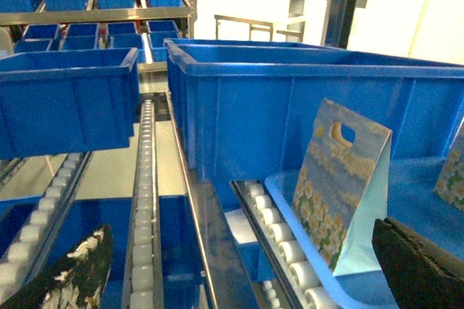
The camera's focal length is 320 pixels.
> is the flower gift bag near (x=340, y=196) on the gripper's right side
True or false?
true
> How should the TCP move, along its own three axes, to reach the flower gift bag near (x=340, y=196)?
right by 0.110 m, then down by 0.120 m, then forward by 0.176 m
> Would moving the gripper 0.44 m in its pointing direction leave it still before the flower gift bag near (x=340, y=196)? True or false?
false
